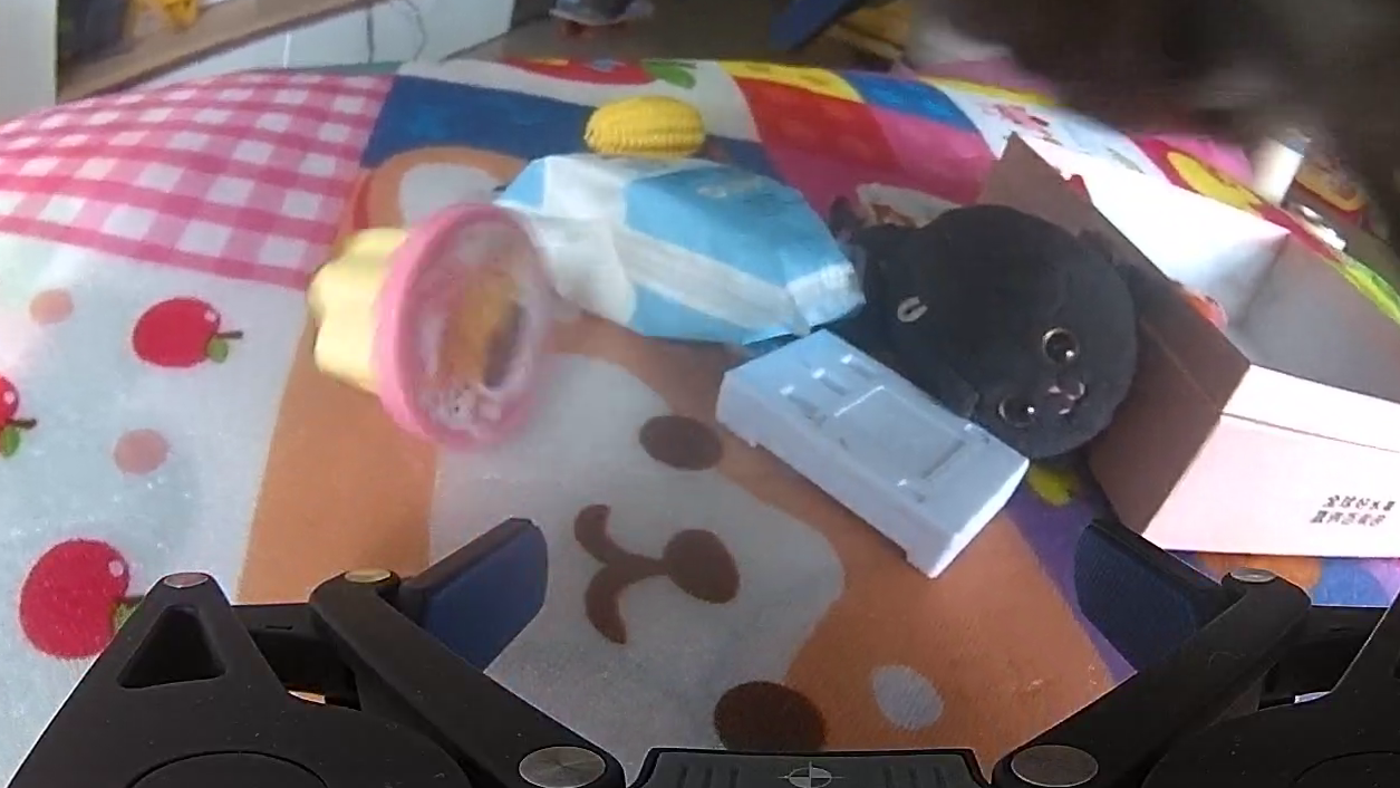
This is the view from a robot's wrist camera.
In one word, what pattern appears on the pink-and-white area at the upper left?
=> Gingham
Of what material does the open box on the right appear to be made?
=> Cardboard or stiff paperboard
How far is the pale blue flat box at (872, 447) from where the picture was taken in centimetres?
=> 21.6cm
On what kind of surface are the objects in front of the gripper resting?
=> The objects are resting on a colourful fabric covering printed with cartoon designs.
